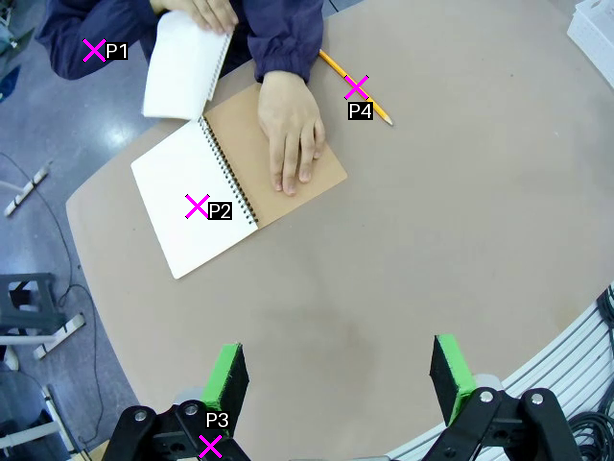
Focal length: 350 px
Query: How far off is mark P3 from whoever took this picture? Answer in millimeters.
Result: Around 80 millimetres
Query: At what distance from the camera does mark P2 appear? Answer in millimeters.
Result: Around 472 millimetres
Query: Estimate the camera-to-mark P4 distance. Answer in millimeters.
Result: Around 455 millimetres
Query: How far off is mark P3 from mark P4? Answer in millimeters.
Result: Around 468 millimetres
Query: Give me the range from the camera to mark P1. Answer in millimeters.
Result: Around 418 millimetres
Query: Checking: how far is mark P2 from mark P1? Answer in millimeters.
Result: Around 311 millimetres
